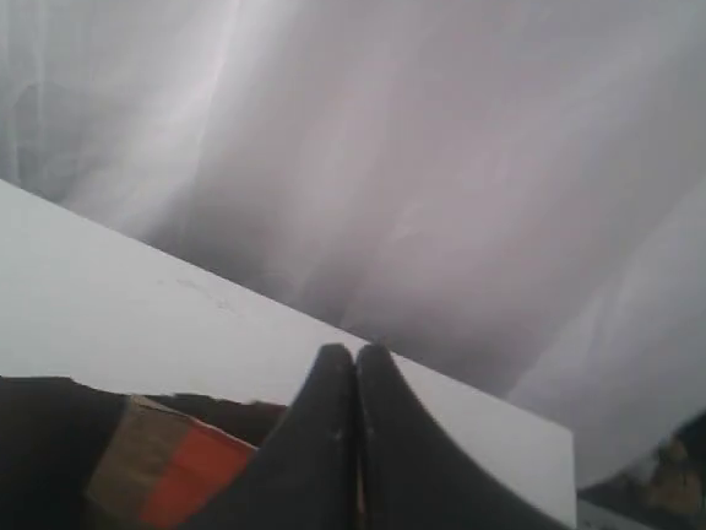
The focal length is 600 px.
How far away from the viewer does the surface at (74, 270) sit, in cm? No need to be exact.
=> about 64 cm
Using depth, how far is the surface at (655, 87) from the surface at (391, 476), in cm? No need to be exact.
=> about 53 cm
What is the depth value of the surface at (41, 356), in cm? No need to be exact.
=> about 57 cm
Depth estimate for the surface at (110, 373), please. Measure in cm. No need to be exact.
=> about 58 cm
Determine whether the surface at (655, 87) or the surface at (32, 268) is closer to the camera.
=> the surface at (655, 87)
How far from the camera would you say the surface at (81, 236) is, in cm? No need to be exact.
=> about 67 cm
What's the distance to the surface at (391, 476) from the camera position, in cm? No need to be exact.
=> about 7 cm
